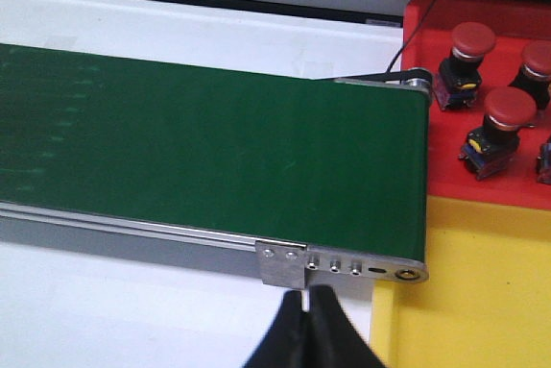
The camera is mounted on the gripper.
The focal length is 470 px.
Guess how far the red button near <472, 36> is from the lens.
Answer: approx. 39.9 centimeters
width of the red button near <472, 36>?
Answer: approx. 3.4 centimeters
